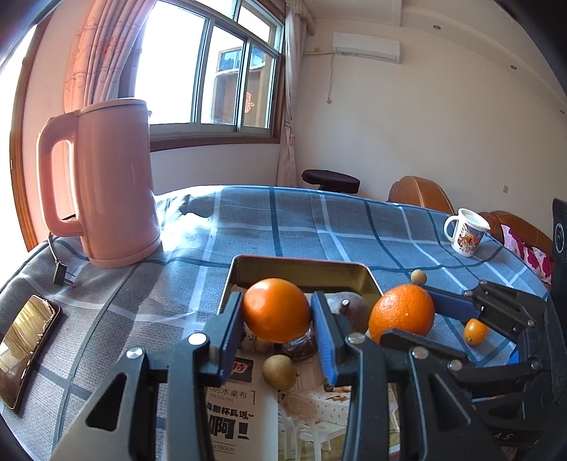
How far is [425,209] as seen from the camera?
0.478 meters

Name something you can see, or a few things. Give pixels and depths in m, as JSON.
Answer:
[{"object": "smooth orange", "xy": [276, 314], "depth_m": 0.101}]

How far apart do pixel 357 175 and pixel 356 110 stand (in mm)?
793

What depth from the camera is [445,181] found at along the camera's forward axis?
1.881m

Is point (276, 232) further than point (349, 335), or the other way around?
point (276, 232)

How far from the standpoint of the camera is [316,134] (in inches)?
92.17

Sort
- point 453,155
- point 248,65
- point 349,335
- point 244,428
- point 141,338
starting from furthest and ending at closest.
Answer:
point 453,155 > point 248,65 > point 141,338 > point 244,428 > point 349,335

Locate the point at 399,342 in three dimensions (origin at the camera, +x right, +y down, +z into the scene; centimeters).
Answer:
(6.7, 5.5, 9.7)

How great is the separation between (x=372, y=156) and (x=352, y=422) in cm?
260.9

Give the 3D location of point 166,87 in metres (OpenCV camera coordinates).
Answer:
(-0.652, -0.914, 0.911)

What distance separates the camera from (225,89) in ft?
4.546

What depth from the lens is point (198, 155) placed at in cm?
127.5

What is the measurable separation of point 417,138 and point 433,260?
2.304 metres

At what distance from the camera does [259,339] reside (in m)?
0.158

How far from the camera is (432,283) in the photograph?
0.289 meters

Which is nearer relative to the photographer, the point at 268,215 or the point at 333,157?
the point at 268,215

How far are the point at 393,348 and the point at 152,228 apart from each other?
0.331 metres

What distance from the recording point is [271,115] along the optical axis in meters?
2.034
